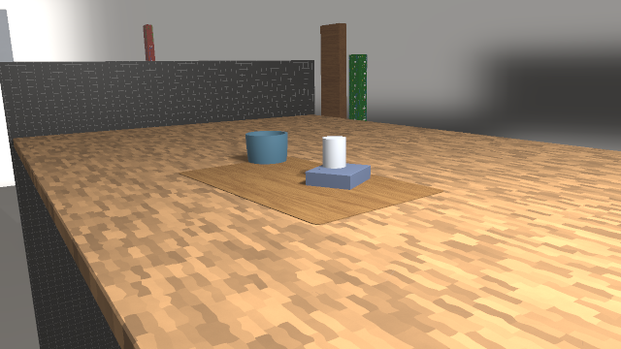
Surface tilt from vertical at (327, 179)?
0°.
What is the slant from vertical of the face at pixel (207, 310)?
90°.
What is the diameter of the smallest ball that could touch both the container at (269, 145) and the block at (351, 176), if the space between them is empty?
144 millimetres.
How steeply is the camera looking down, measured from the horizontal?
12°.
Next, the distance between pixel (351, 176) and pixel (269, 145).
251 millimetres.
